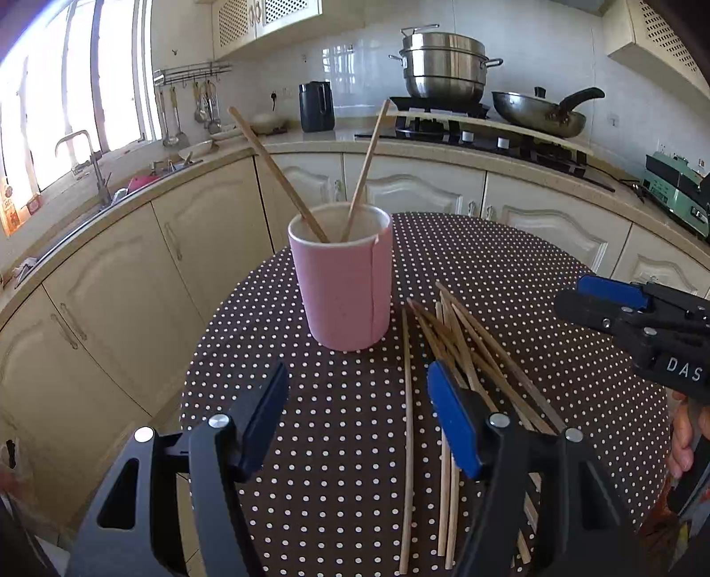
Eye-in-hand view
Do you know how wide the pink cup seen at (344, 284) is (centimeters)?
Roughly 7.3 cm.
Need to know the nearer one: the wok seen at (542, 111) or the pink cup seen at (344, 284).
The pink cup.
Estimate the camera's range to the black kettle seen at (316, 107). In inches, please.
Roughly 34.9 in.
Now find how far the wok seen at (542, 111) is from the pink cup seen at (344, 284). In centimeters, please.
Roughly 72.8 cm.
